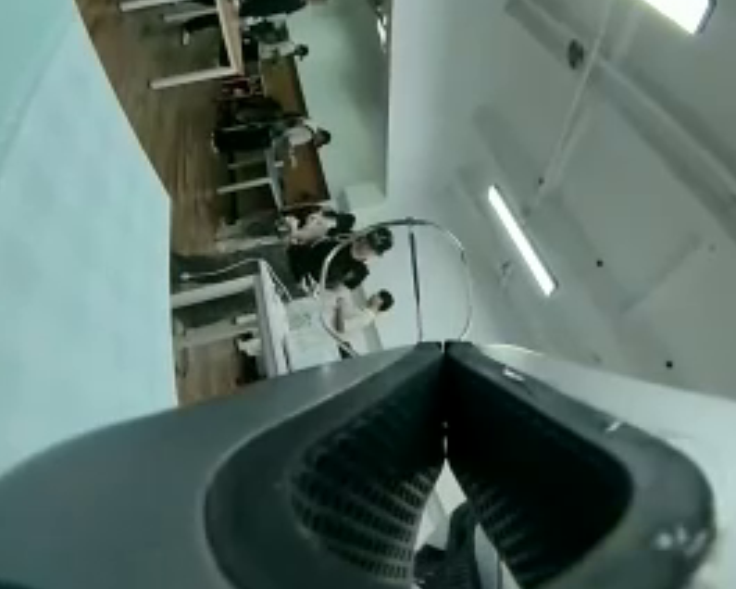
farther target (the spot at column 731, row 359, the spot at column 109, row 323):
the spot at column 731, row 359
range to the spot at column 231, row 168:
5.61 m
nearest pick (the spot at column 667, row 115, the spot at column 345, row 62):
the spot at column 667, row 115
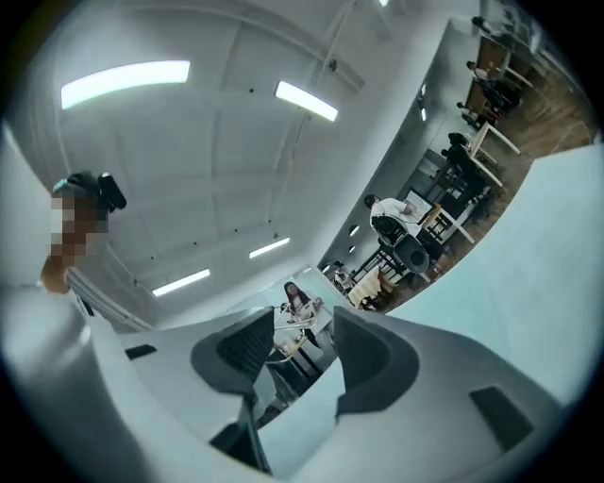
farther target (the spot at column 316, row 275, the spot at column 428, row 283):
the spot at column 316, row 275
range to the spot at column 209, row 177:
2.35 m
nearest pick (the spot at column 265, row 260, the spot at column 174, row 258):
the spot at column 174, row 258
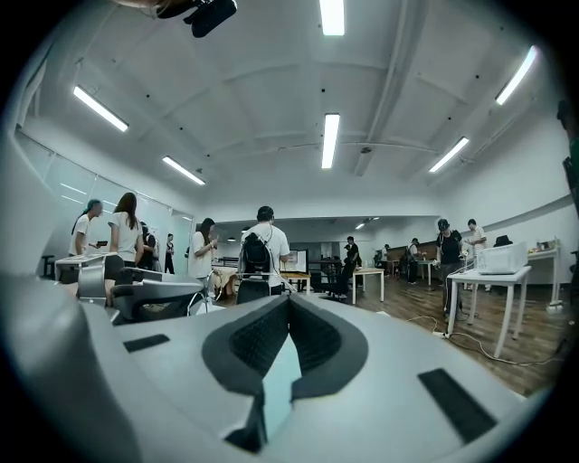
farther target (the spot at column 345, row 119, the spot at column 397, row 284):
the spot at column 397, row 284
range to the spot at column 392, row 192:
3.51 m
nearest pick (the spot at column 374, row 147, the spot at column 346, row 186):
the spot at column 374, row 147
